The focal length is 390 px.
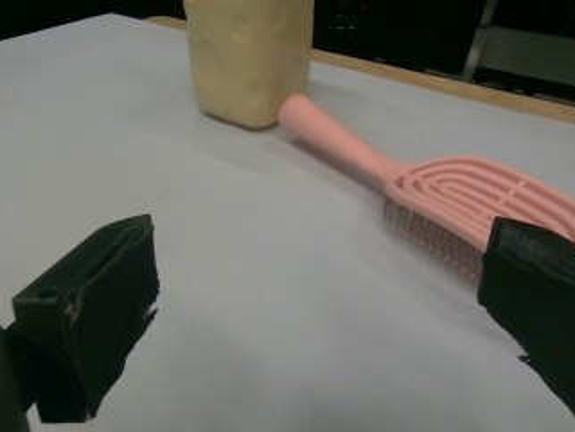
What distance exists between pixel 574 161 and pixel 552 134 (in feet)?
0.15

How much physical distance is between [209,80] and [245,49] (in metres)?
0.05

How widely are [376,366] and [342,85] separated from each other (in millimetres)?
314

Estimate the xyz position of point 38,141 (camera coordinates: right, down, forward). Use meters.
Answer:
(-0.202, -0.061, 0.310)

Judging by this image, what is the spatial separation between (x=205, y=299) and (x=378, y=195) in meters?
0.14

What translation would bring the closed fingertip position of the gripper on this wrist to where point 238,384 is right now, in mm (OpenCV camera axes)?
(-27, 65, 52)

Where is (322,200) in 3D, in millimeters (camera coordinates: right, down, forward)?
(23, -10, 261)

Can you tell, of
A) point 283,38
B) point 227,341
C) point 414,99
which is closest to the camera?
point 227,341

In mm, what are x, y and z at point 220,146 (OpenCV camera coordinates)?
(-54, -55, 311)

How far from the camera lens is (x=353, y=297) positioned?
20.1 cm

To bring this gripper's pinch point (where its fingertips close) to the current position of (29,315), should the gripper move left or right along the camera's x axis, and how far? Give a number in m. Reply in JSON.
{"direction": "left", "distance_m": 0.045}

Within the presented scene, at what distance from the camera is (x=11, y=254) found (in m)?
0.22

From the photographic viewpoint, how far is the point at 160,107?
36.2 centimetres

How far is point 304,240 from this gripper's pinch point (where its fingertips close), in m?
0.12

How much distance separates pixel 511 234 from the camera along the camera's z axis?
0.08 metres

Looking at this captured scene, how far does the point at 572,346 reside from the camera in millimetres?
69

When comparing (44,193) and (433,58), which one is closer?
(44,193)

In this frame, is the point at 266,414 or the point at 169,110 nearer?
the point at 266,414

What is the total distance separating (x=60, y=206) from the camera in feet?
0.82

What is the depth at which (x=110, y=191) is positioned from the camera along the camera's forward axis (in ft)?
0.86

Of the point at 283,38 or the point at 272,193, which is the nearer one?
the point at 272,193

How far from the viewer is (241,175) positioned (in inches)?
11.08

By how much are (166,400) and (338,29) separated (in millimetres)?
1807

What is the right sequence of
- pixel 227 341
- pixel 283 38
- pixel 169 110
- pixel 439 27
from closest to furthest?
1. pixel 227 341
2. pixel 283 38
3. pixel 169 110
4. pixel 439 27

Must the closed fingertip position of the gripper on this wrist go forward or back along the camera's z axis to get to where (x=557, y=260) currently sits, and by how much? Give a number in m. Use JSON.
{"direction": "back", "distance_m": 0.040}

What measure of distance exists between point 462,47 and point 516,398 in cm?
168.0

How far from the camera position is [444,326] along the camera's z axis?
0.622 feet
